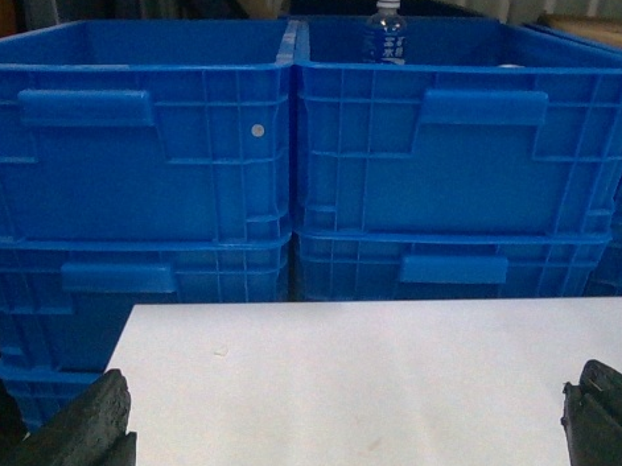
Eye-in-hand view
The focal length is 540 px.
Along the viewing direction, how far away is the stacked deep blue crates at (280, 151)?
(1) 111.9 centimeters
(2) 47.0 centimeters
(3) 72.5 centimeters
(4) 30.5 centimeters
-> (2) 47.0 centimeters
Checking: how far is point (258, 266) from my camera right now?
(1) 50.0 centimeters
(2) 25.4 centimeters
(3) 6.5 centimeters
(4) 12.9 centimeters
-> (1) 50.0 centimeters
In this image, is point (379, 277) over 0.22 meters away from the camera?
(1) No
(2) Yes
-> (2) Yes
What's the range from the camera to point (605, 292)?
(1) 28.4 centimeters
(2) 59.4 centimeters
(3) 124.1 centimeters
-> (2) 59.4 centimeters
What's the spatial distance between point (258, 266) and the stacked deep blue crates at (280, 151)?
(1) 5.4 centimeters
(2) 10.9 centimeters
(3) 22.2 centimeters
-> (2) 10.9 centimeters
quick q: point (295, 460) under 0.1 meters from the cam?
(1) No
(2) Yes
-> (1) No
